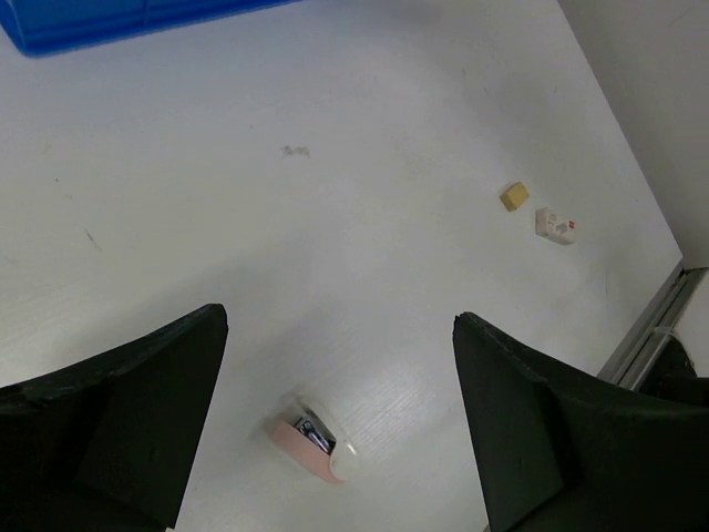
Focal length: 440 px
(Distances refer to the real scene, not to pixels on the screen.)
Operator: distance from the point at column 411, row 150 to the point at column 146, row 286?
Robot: ~28.4 centimeters
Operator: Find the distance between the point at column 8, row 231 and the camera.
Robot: ~26.7 centimeters
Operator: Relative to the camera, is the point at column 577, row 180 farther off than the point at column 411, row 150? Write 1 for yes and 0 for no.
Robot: 1
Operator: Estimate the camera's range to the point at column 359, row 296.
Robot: ~38.1 centimeters
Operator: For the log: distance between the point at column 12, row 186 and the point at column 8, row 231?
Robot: ~2.9 centimeters
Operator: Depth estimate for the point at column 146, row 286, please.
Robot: ~29.9 centimeters
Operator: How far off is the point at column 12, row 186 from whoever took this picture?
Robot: ~27.2 centimeters
